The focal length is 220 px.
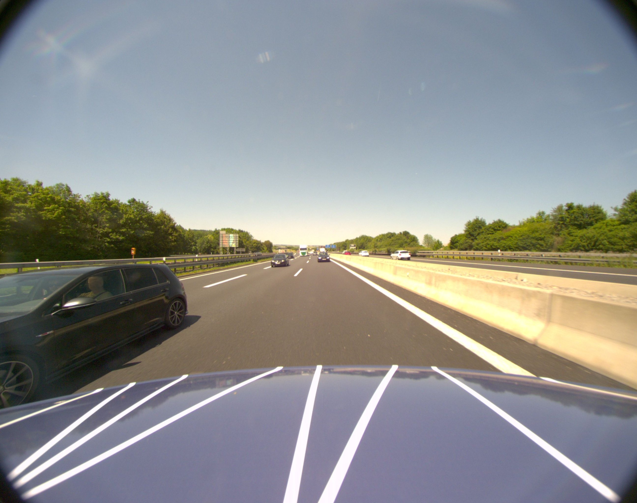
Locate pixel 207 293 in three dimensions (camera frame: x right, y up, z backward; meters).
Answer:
(-4.86, -1.71, -9.71)

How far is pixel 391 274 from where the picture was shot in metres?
10.7

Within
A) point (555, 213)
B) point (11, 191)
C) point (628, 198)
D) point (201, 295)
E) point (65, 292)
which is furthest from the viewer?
point (555, 213)

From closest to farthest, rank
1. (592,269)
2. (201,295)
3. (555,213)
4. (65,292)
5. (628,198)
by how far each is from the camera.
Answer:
(65,292) < (201,295) < (592,269) < (628,198) < (555,213)

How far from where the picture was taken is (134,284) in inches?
159

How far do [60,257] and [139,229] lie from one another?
14.3m

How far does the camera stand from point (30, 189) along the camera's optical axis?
1354 inches

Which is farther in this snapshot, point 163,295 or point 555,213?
point 555,213

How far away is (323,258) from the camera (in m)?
34.7

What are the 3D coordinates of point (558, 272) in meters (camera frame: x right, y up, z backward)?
(14.62, -1.11, -13.67)

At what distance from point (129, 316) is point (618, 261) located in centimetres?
2521

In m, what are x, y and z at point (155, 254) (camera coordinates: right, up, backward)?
(-34.95, -0.03, -47.66)

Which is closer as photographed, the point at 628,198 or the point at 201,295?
the point at 201,295

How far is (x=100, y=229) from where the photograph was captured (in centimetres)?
3964

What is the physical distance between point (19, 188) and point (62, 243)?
8655 mm

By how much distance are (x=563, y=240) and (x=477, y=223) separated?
70.6 ft

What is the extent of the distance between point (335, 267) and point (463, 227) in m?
60.7

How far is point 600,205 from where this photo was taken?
42969 millimetres

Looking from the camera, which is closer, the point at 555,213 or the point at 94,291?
the point at 94,291

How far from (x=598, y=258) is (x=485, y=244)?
157 feet

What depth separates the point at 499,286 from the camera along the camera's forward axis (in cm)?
624

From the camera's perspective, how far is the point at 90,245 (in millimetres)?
39275

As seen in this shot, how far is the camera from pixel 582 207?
41.5 metres
